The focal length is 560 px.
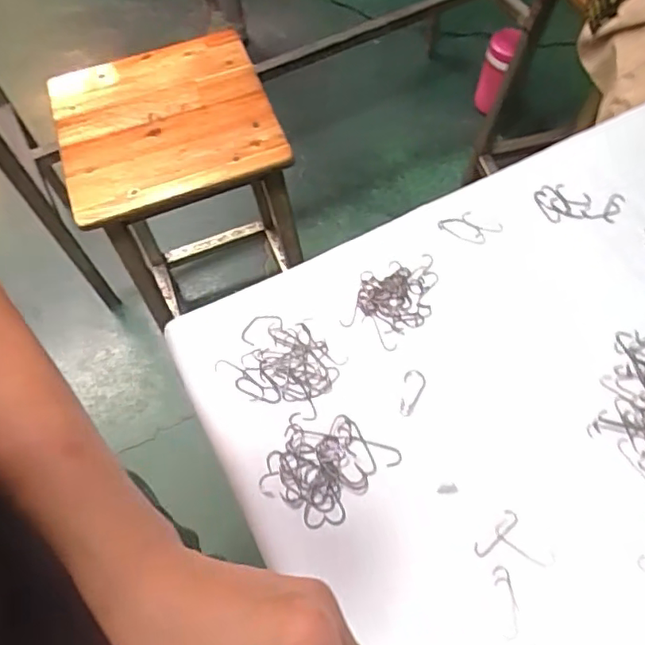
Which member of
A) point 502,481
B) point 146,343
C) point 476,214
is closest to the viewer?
point 502,481

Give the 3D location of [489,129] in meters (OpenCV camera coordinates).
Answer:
(0.398, -0.458, 1.331)

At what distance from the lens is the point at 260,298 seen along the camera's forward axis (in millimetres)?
475

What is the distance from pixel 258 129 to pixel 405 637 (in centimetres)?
65.2

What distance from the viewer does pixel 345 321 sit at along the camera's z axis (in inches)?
18.28

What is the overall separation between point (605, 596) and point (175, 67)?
2.786 ft

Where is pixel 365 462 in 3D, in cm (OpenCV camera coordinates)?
(3.2, 10.3, 41.2)

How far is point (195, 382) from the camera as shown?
0.446 m

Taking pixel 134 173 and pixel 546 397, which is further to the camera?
pixel 134 173

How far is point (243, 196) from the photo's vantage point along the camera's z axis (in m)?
1.471

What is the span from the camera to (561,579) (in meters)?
0.375

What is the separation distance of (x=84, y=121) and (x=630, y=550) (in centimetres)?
82.2

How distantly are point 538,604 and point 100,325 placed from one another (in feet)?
3.961

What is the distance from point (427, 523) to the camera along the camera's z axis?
0.392 meters

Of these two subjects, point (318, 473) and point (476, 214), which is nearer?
point (318, 473)

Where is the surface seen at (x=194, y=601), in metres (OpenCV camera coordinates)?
(-0.047, 0.103, 0.206)

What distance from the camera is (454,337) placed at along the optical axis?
0.454 m

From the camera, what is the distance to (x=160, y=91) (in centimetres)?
82.5

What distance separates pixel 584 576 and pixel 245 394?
10.62 inches

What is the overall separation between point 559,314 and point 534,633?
9.42 inches

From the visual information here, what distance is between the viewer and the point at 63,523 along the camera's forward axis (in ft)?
0.715

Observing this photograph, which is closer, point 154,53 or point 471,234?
point 471,234

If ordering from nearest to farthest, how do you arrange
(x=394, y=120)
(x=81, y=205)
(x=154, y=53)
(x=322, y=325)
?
(x=322, y=325) → (x=81, y=205) → (x=154, y=53) → (x=394, y=120)
